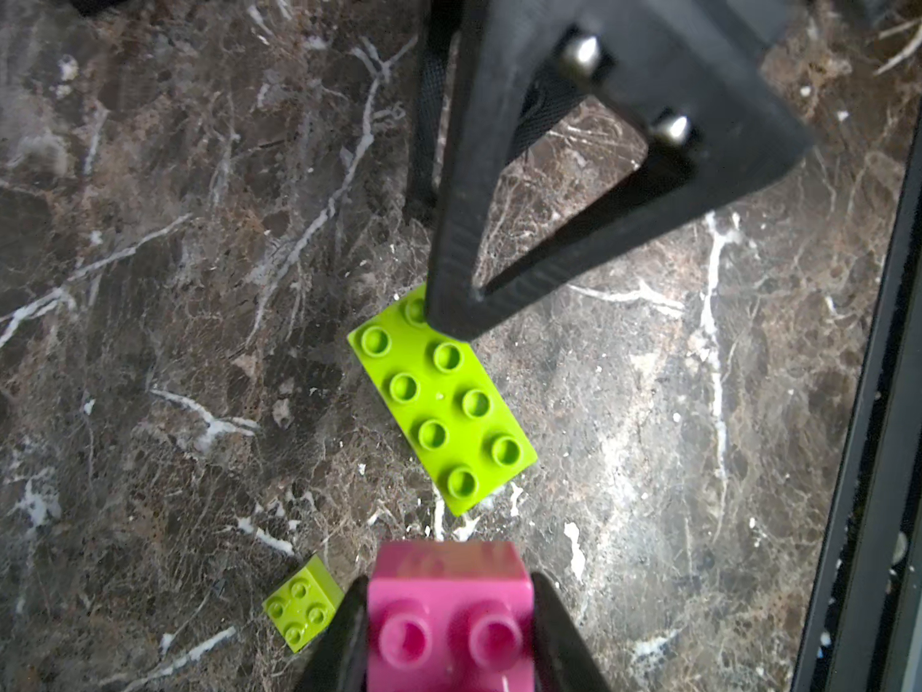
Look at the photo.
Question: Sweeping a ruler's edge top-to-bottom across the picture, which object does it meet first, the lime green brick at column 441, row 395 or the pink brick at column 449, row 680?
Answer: The lime green brick

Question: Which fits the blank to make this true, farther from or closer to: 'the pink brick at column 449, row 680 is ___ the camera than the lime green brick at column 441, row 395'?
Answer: Closer to

